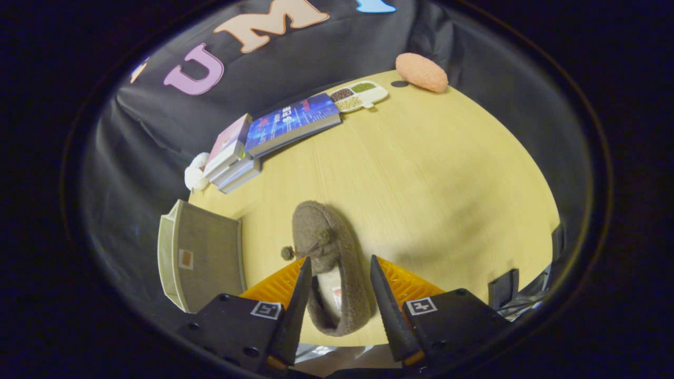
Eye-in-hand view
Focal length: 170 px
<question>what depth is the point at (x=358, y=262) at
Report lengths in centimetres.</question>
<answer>From the lens, the point at (x=358, y=262) is about 22.5 cm away.</answer>
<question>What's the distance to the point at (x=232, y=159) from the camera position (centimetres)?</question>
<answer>The camera is separated from the point at (x=232, y=159) by 38.3 cm.</answer>
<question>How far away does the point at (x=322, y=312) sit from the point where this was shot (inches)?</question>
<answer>The camera is separated from the point at (x=322, y=312) by 7.3 in.</answer>
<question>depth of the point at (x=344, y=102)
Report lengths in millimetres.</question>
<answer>Measured from the camera, the point at (x=344, y=102) is 424 mm away.</answer>
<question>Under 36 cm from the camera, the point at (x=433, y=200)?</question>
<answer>Yes</answer>
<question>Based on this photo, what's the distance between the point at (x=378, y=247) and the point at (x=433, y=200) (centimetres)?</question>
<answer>As the crow flies, the point at (x=378, y=247) to the point at (x=433, y=200) is 11.7 cm.</answer>
